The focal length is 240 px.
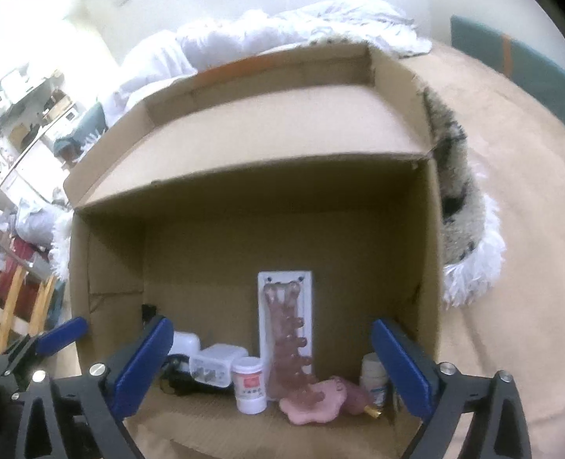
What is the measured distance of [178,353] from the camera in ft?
0.623

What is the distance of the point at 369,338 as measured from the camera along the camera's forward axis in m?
0.167

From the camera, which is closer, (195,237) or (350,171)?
(350,171)

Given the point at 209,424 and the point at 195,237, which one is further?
the point at 195,237

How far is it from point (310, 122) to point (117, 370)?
15.4cm

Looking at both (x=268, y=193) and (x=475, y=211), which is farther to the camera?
(x=475, y=211)

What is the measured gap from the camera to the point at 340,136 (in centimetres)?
11.5

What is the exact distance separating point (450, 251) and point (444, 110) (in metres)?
0.139

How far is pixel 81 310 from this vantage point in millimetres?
147

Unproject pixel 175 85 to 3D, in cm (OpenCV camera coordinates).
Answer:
(-12.2, -17.4, 22.9)

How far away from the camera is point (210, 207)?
0.177 meters

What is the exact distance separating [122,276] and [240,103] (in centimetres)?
21.0

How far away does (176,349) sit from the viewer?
19.1 cm

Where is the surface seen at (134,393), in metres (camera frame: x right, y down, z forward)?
(-0.052, 0.056, 0.058)

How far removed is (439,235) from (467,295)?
0.139m

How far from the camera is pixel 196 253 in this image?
0.220 meters

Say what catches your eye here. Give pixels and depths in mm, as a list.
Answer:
- shaggy black-and-white blanket [467,230]: 172 mm
- small white bottle [250,386]: 150 mm
- pink flower clip [311,403]: 140 mm
- open cardboard box [237,167]: 114 mm
- white panel [307,292]: 172 mm

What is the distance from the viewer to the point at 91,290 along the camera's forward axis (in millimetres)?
162
